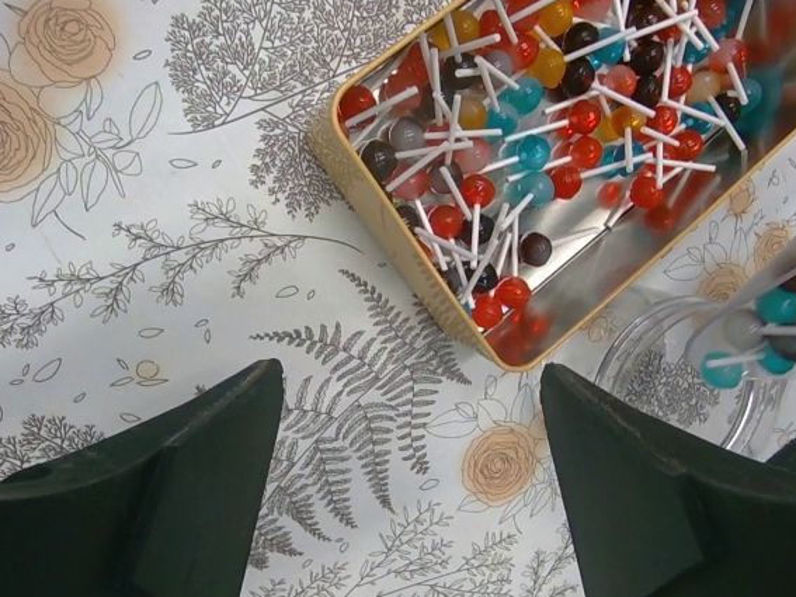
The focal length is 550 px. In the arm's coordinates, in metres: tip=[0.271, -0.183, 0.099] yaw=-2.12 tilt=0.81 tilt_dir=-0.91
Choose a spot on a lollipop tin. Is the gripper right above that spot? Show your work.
Lollipop tin: at (559, 124)
Going straight down, the gripper lands at: (344, 327)
Gap right in the image ≈ 0.089 m
Gap up in the image ≈ 0.084 m
Image right, in the arm's axes = (cos(yaw), sin(yaw)) = (cos(-2.12), sin(-2.12)) = (-0.522, -0.853)
Image up, in the arm's axes = (-sin(yaw), cos(yaw)) = (0.853, -0.522)
Move = gap right * image right + gap up * image up = 0.089 * (-0.522, -0.853) + 0.084 * (0.853, -0.522) = (0.025, -0.120) m
Target = tip + move = (0.271, -0.183) + (0.025, -0.120) = (0.296, -0.303) m
Length of the move = sqrt(0.025^2 + (-0.120)^2) = 0.123 m
Lined up (within 0.02 m)? 0.123 >= 0.02, so no
